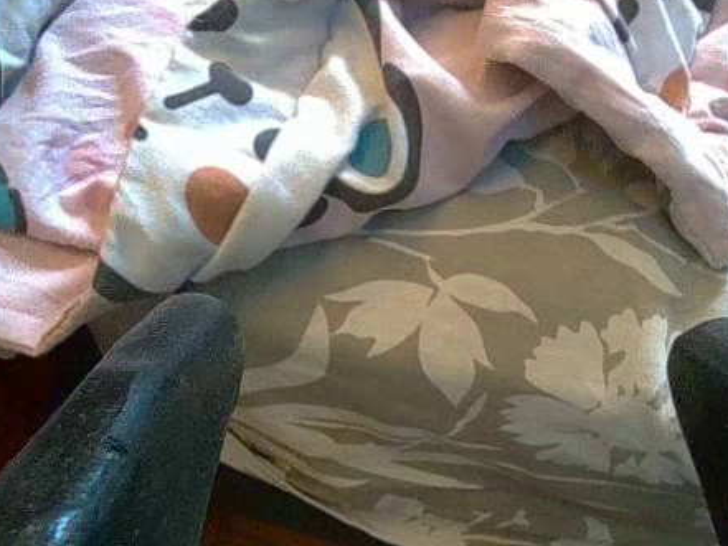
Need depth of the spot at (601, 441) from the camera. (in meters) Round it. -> 0.29 meters
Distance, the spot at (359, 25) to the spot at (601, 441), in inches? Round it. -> 8 inches
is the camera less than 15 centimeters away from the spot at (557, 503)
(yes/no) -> no
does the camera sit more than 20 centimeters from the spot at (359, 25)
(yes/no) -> yes
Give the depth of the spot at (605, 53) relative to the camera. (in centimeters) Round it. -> 26 centimeters
